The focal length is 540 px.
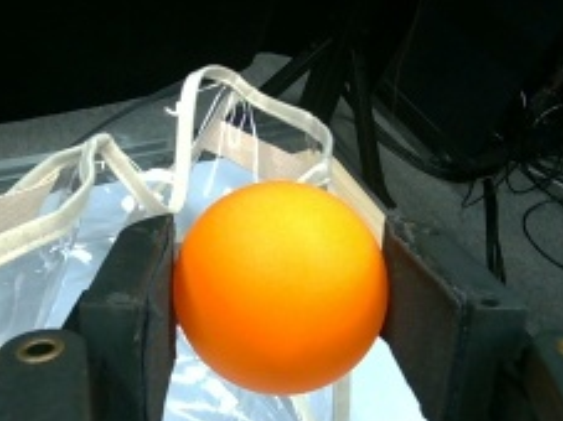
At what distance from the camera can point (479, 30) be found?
4.850 ft

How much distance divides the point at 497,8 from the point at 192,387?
1.379 m

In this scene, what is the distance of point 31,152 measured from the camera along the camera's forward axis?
127.3 cm

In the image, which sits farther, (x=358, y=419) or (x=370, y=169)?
(x=370, y=169)

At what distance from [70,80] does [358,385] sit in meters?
1.152

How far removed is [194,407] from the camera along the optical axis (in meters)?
0.352

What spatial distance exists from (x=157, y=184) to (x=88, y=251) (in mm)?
113

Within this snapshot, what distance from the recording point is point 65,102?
1.326m

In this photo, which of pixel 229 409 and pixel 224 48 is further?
pixel 224 48

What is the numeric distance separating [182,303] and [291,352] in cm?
2.1

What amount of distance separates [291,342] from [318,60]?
1.499m

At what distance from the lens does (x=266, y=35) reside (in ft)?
5.333

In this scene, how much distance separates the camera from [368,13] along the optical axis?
4.616 feet

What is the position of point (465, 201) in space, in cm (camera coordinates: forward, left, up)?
(164.1, -53.6, 2.4)

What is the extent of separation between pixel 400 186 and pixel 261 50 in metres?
0.599

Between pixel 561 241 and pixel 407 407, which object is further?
pixel 561 241

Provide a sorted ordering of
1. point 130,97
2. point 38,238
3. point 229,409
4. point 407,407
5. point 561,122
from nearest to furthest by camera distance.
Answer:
1. point 38,238
2. point 229,409
3. point 407,407
4. point 130,97
5. point 561,122

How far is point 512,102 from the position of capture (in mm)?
1501

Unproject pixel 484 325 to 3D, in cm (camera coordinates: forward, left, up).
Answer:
(7.1, -2.6, -1.5)

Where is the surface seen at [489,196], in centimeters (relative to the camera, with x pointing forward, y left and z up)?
(165.4, -61.2, 3.9)

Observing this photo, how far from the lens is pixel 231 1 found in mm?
1421

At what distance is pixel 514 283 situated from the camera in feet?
4.781

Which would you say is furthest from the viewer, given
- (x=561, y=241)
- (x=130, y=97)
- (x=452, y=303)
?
(x=561, y=241)
